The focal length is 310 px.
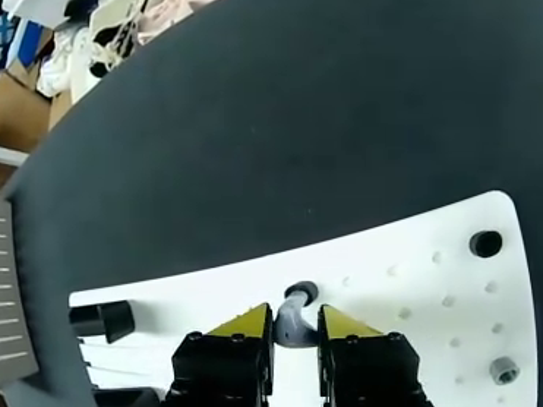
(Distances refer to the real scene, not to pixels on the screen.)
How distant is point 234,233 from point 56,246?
7.70 inches

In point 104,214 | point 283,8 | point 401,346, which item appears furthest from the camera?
point 104,214

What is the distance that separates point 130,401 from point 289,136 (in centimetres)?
18.5

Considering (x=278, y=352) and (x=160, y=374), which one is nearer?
(x=278, y=352)

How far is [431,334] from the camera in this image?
110 mm

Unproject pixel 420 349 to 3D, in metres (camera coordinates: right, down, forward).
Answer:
(0.063, 0.064, 0.112)

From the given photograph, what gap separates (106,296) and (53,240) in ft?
0.35

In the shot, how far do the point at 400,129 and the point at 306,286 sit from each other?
0.08 meters

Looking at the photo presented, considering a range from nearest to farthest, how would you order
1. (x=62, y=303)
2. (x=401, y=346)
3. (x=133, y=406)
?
(x=401, y=346) → (x=133, y=406) → (x=62, y=303)

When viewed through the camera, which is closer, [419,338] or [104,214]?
[419,338]

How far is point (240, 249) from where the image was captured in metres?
0.16

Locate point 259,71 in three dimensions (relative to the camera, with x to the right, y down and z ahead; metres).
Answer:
(-0.007, -0.074, 0.161)

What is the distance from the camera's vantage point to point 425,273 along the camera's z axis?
114 millimetres

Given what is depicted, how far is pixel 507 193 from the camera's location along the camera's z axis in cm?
10.9

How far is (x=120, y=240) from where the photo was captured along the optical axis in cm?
19.4

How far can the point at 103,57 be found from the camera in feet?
1.63

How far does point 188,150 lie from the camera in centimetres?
17.6

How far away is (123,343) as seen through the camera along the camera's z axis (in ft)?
0.58

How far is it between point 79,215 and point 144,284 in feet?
0.33

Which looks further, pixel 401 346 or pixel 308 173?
pixel 308 173

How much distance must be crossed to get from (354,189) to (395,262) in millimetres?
38

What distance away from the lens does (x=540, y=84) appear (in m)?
0.10

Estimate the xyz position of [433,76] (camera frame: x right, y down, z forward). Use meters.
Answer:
(0.077, -0.061, 0.125)
